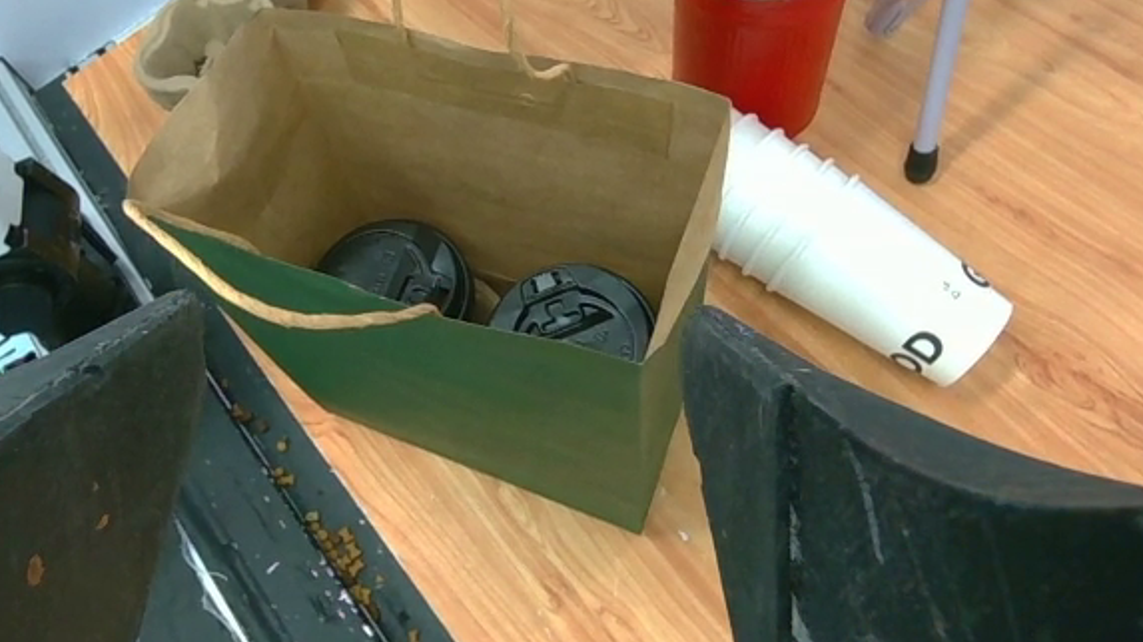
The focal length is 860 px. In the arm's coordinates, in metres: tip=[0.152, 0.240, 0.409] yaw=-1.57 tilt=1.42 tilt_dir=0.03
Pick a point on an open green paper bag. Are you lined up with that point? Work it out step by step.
Open green paper bag: at (495, 413)
Going straight down, the gripper lands at: (582, 598)
Error right in the image ≈ -0.026 m
Error up in the image ≈ 0.060 m
Image right, in the arm's axes = (cos(yaw), sin(yaw)) = (cos(-1.57), sin(-1.57)) = (0.001, -1.000)
Image up, in the arm's axes = (-sin(yaw), cos(yaw)) = (1.000, 0.001)
Move = error right × image right + error up × image up = -0.026 × (0.001, -1.000) + 0.060 × (1.000, 0.001) = (0.060, 0.026) m
Goal = tip + move = (0.152, 0.240) + (0.060, 0.026) = (0.212, 0.266) m
Length of the move = √(0.060² + 0.026²) = 0.065 m
Lined up (within 0.02 m)? 0.065 ≥ 0.02, so no
